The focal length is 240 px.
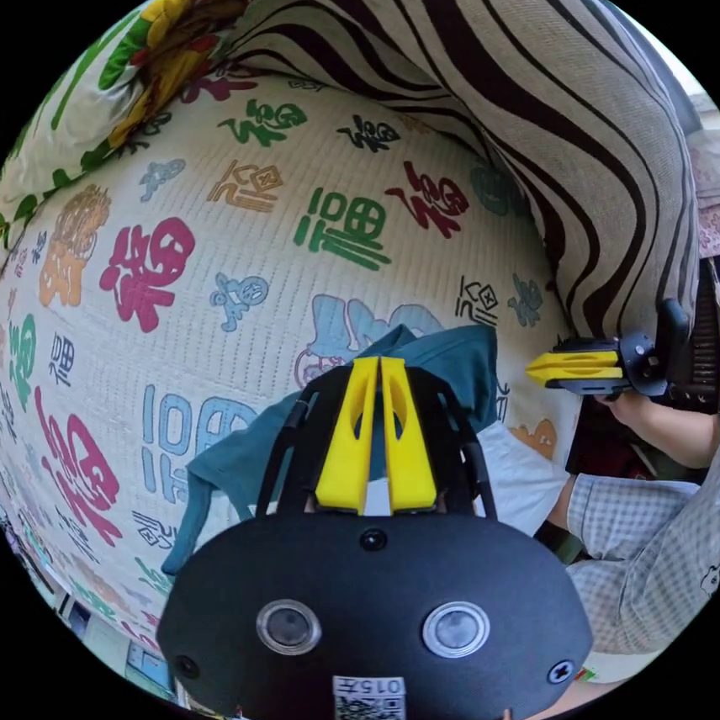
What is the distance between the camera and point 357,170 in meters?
0.24

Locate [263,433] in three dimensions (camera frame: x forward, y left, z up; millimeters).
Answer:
(212, 92, -70)

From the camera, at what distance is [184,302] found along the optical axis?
0.20 m

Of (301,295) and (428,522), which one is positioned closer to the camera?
(428,522)

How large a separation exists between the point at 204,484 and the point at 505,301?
0.44 meters

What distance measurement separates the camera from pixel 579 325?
0.924 feet

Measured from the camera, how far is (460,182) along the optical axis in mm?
283

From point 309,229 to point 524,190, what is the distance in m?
0.25

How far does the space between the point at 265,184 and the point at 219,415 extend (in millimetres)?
254

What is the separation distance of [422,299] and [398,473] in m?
0.23

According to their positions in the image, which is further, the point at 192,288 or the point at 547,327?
the point at 547,327

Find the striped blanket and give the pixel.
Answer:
[562, 110]

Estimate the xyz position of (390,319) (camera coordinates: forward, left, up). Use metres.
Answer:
(0.254, -0.033, 0.044)

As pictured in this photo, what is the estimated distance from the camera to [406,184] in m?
0.26

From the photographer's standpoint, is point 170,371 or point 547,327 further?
point 547,327

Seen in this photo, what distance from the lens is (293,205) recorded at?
225 millimetres

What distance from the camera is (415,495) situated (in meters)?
0.06

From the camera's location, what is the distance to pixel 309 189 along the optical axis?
0.23 meters

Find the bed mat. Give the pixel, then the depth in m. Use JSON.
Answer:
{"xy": [225, 219], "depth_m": 0.206}
